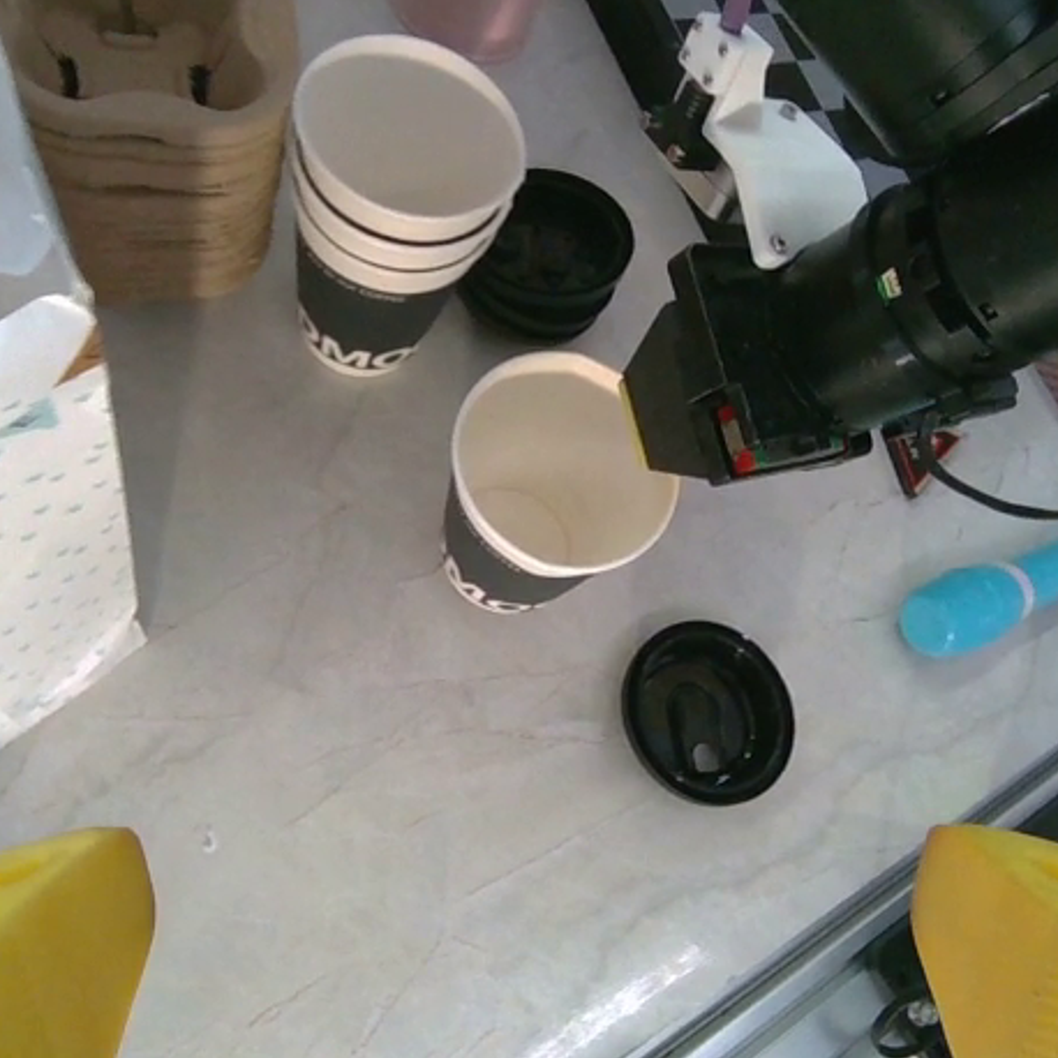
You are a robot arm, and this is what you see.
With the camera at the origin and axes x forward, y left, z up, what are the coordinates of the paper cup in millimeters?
373, -16, 27
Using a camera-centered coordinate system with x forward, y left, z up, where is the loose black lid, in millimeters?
454, -92, -89
